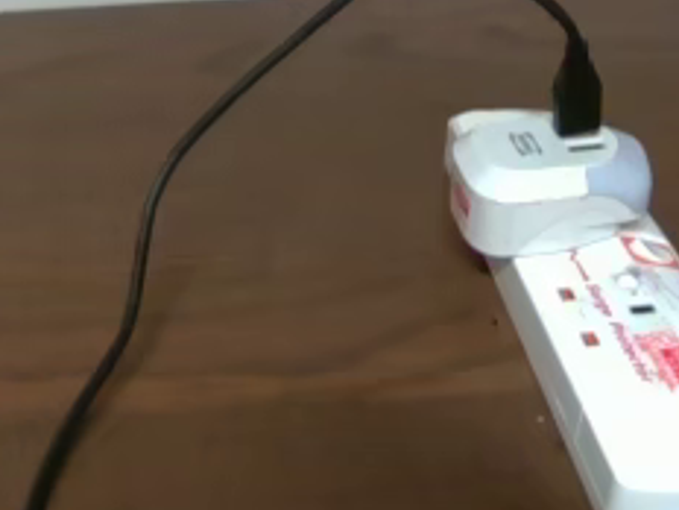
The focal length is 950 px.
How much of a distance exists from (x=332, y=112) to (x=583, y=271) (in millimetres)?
185

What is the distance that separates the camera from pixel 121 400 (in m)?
0.33

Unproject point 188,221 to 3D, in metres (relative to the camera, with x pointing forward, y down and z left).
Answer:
(0.414, -0.015, 0.066)

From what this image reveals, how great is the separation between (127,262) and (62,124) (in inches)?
4.96

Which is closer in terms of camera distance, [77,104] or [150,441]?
[150,441]

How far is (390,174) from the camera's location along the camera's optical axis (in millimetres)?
444

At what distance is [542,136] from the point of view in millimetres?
354

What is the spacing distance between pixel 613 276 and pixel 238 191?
0.561 ft

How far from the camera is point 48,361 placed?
1.136 ft

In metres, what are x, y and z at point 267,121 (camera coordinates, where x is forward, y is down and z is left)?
(0.480, -0.069, 0.037)

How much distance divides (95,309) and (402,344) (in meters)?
0.12

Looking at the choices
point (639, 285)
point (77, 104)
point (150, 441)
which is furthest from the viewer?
point (77, 104)

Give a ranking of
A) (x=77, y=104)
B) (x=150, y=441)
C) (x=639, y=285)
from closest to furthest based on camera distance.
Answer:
(x=150, y=441) < (x=639, y=285) < (x=77, y=104)

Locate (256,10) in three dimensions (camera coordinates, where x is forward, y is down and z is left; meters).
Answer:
(0.590, -0.156, 0.054)

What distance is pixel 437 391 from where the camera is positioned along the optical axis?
0.34 metres

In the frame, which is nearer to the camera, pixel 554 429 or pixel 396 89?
pixel 554 429

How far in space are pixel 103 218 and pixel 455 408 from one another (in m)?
0.18

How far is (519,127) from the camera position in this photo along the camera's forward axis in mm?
358

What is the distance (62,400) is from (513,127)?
0.19 m

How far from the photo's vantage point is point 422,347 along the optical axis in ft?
1.16

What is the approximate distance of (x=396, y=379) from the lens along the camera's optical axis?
0.34 metres

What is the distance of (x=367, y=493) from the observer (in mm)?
304
